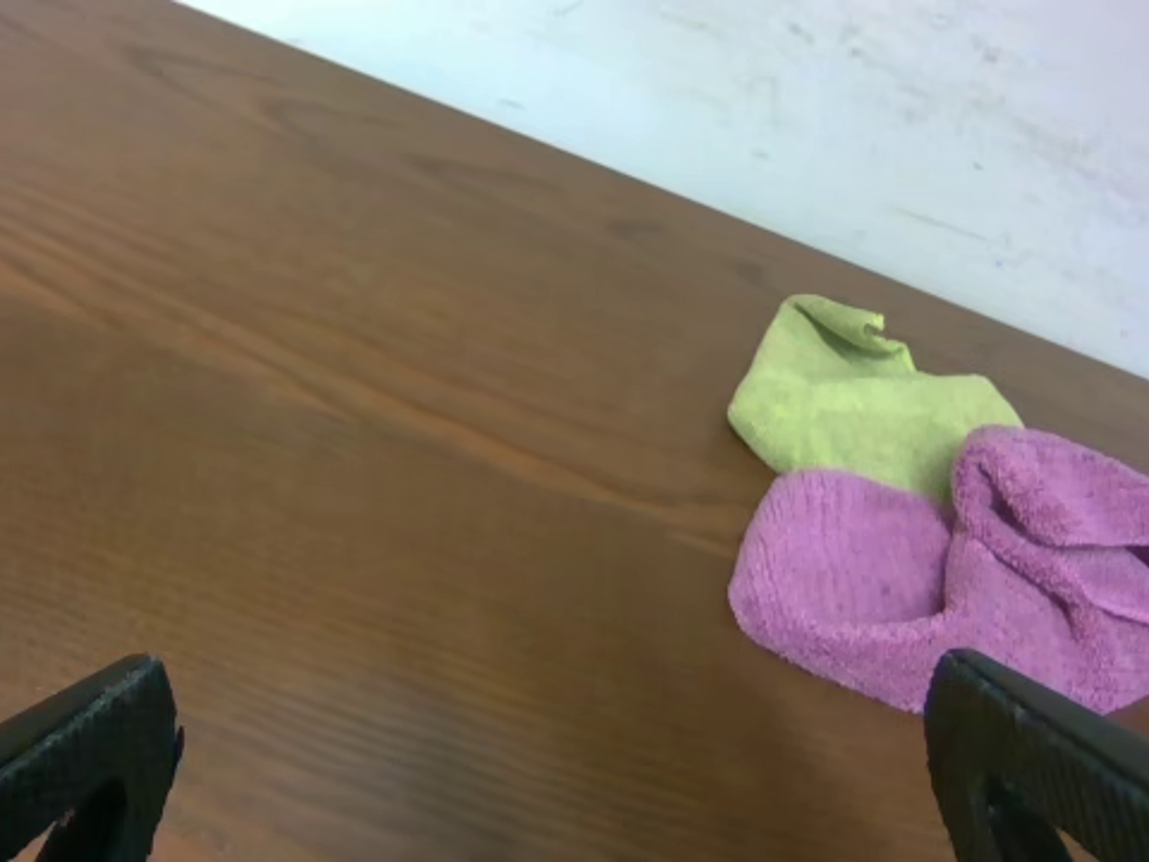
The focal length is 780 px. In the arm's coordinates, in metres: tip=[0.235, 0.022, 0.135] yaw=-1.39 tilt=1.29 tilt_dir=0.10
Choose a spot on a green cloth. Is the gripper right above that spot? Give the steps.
Green cloth: pixel (858, 405)
Spot straight below the gripper: below the image
Offset right in the image ≈ 0.197 m
Offset up in the image ≈ 0.252 m
Image right, in the arm's axes = (cos(yaw), sin(yaw)) = (cos(-1.39), sin(-1.39)) = (0.180, -0.984)
Image up, in the arm's axes = (-sin(yaw), cos(yaw)) = (0.984, 0.180)
Move = offset right × image right + offset up × image up = 0.197 × (0.180, -0.984) + 0.252 × (0.984, 0.180) = (0.283, -0.148) m
Target = tip + move = (0.235, 0.022) + (0.283, -0.148) = (0.518, -0.126) m
Length of the move = √(0.283² + (-0.148)²) = 0.319 m
Lined up (within 0.02 m)? 0.319 ≥ 0.02, so no
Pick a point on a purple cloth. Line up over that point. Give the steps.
Purple cloth: pixel (977, 590)
Spot straight below the gripper: below the image
Offset right in the image ≈ 0.208 m
Offset up in the image ≈ 0.138 m
Image right, in the arm's axes = (cos(yaw), sin(yaw)) = (cos(-1.39), sin(-1.39)) = (0.180, -0.984)
Image up, in the arm's axes = (-sin(yaw), cos(yaw)) = (0.984, 0.180)
Move = offset right × image right + offset up × image up = 0.208 × (0.180, -0.984) + 0.138 × (0.984, 0.180) = (0.173, -0.180) m
Target = tip + move = (0.235, 0.022) + (0.173, -0.180) = (0.408, -0.158) m
Length of the move = √(0.173² + (-0.180)²) = 0.250 m
Lined up before the move (within 0.02 m)? 0.250 ≥ 0.02, so no
